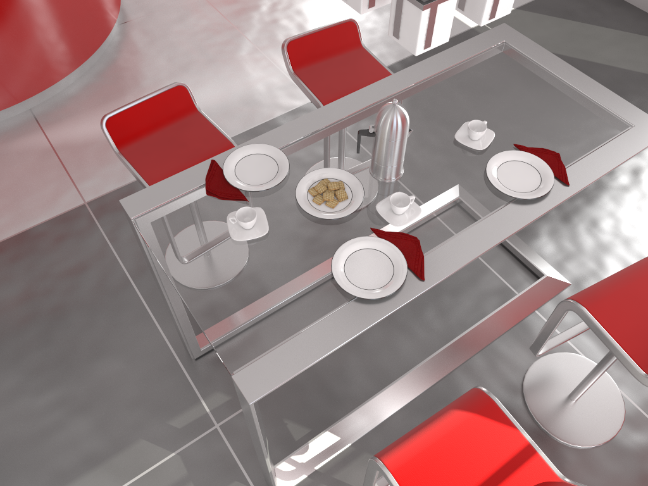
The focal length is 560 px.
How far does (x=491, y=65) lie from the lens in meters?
2.16

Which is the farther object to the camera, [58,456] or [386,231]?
[58,456]

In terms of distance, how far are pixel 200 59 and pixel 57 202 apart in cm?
142

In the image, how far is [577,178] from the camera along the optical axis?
1.81m

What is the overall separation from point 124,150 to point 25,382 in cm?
112

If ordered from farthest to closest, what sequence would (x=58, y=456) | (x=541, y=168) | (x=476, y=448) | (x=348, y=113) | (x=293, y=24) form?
(x=293, y=24) > (x=58, y=456) > (x=348, y=113) > (x=541, y=168) > (x=476, y=448)

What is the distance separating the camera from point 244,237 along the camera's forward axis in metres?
1.65

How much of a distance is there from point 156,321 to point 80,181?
3.48 ft

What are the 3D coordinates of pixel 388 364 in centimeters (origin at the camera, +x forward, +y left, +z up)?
(250, -29, -54)

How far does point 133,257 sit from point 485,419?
6.37 feet

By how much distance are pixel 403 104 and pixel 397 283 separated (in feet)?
2.56

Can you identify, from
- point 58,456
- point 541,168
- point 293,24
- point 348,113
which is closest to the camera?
point 541,168

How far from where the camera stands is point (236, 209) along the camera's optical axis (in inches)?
68.0

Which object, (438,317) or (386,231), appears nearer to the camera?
(386,231)

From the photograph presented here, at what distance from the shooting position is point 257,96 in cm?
360

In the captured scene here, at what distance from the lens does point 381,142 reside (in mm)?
1675

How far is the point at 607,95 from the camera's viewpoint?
2.06m

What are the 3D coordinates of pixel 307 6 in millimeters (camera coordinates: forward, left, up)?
(4217, 126, 1776)

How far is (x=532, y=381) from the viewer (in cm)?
244

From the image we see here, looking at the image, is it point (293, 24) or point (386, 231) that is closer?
point (386, 231)

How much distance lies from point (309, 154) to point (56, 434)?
62.0 inches

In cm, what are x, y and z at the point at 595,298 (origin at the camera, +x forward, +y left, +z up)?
(185, -89, -18)

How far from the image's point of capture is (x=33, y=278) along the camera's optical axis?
277 cm
